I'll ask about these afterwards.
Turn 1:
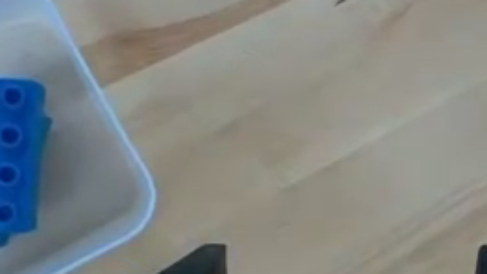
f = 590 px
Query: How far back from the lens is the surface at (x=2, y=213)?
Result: 250 mm.
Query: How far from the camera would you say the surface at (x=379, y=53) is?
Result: 316 mm.
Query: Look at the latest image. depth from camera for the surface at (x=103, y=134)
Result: 299 mm.
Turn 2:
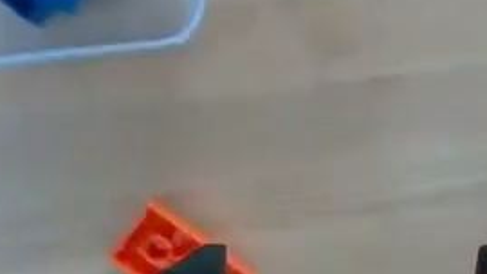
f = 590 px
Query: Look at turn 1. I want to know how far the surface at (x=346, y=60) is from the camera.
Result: 314 mm.
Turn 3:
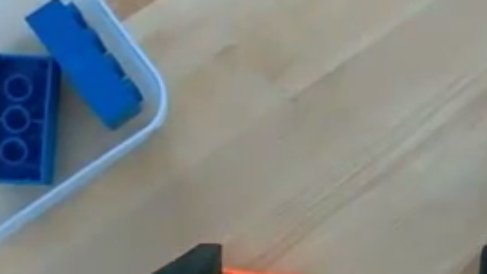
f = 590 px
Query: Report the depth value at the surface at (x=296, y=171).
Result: 327 mm.
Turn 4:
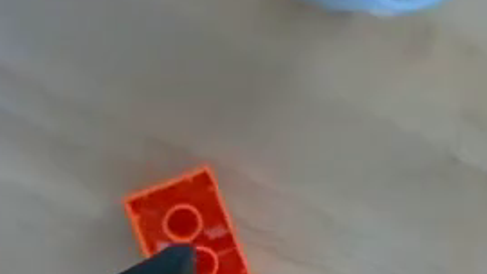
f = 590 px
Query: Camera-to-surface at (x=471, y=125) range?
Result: 239 mm.
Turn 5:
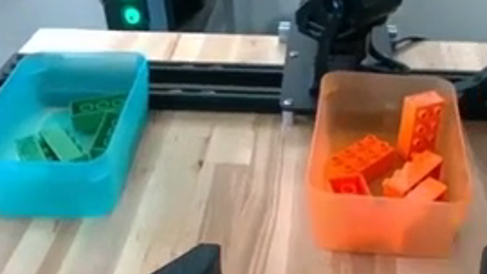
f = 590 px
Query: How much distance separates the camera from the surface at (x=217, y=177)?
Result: 557 mm.
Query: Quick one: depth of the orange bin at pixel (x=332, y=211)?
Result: 440 mm.
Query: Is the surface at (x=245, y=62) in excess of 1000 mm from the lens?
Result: No.
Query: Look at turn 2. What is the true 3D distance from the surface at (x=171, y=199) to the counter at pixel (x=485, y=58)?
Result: 177 mm.
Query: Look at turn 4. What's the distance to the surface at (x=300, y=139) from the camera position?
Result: 229 mm.
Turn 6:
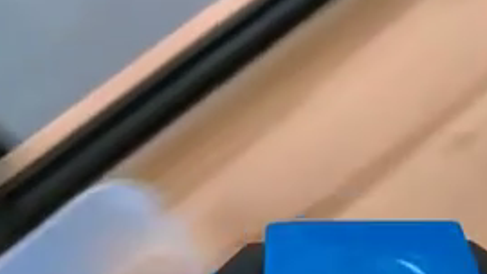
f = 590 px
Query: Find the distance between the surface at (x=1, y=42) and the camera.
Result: 1473 mm.
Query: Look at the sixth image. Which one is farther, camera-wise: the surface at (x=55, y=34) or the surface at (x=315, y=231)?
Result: The surface at (x=55, y=34).
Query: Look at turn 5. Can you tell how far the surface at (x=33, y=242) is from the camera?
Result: 500 mm.
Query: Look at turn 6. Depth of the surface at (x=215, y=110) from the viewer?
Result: 310 mm.
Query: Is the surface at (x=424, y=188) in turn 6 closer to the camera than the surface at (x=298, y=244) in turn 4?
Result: No.
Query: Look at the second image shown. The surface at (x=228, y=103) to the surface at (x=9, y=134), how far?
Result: 102 mm.
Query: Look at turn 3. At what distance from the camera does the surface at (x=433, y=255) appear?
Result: 325 mm.
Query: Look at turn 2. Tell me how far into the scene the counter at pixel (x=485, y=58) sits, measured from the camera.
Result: 298 mm.
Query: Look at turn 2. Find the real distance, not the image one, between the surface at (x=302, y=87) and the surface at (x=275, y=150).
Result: 34 mm.
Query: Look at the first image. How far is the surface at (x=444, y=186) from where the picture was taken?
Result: 314 mm.
